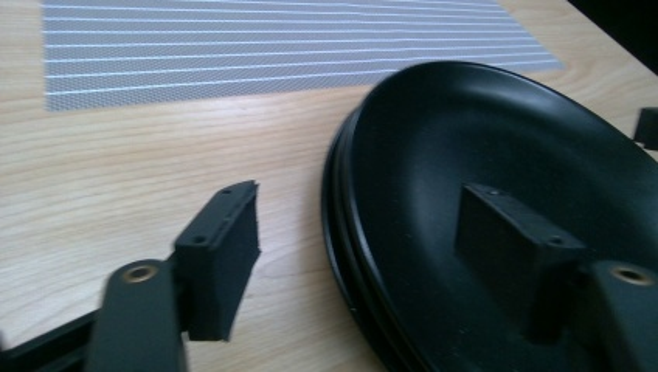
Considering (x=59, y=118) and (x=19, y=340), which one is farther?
(x=59, y=118)

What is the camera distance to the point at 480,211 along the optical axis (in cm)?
9.1

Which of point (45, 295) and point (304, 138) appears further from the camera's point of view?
point (304, 138)

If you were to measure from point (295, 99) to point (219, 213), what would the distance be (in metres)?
0.153

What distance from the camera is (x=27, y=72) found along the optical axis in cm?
17.6

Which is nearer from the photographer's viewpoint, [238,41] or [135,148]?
[135,148]

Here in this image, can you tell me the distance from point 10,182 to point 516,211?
0.194m

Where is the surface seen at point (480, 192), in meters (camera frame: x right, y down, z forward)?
(0.042, 0.002, 0.094)

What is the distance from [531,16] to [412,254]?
0.418 meters

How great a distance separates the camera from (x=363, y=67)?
0.261m

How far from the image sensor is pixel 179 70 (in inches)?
8.11

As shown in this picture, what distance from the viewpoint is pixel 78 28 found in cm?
20.2

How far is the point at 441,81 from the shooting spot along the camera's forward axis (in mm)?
203

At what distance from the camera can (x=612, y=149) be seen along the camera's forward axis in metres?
0.213

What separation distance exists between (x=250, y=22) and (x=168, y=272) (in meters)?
0.235

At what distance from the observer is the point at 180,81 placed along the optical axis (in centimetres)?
20.2

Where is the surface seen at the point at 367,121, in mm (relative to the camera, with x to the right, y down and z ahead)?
(19, -32, 166)

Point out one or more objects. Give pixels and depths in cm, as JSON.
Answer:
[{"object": "placemat", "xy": [272, 47], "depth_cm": 24.3}]
